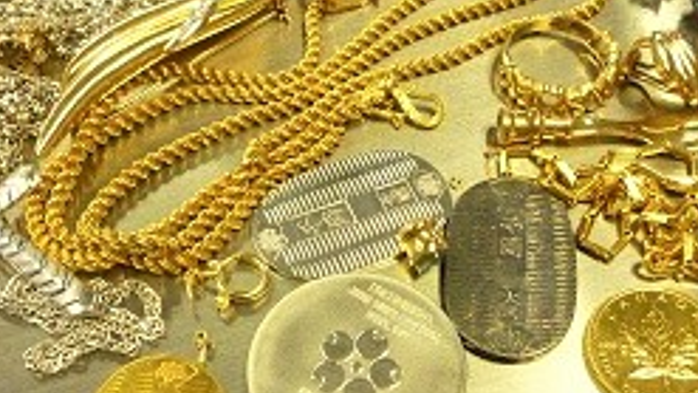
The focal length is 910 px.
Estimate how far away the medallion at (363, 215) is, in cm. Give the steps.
Edges: (252, 242), (449, 186)
Actual size ~ 3.1 cm
Size in the image = sqrt((449 - 252)**2 + (242 - 186)**2) = 205 px
Depth = focal length * actual size / size in the image = 910 * 3.1 / 205 = 13.8 cm
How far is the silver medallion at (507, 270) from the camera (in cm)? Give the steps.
Edges: (507, 177), (507, 362)
Actual size ~ 2.8 cm
Size in the image = 362 - 177 = 185 px
Depth = focal length * actual size / size in the image = 910 * 2.8 / 185 = 13.8 cm
